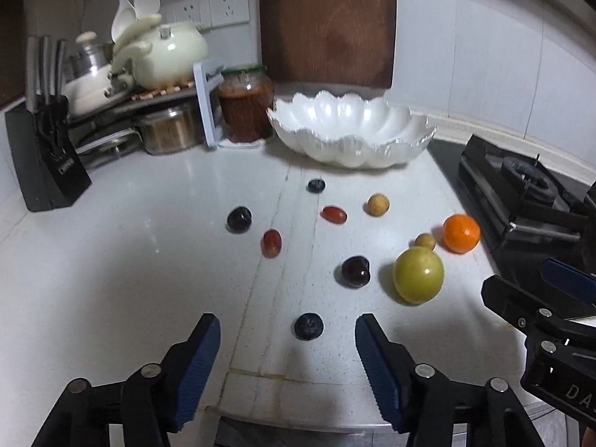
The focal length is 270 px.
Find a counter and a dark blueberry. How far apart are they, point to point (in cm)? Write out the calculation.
Counter: pixel (92, 293), depth ≈ 24.0 cm
Dark blueberry: pixel (308, 326), depth ≈ 19.9 cm
Offset in the image plane ≈ 23.1 cm
Depth offset = 24.0 - 19.9 = 4.1 cm
Distance = sqrt(offset in the image plane^2 + depth offset^2) = sqrt(23.1^2 + 4.1^2) = 23.5 cm
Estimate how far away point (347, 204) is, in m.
0.33
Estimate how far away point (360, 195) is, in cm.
33.9
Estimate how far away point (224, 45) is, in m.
0.46
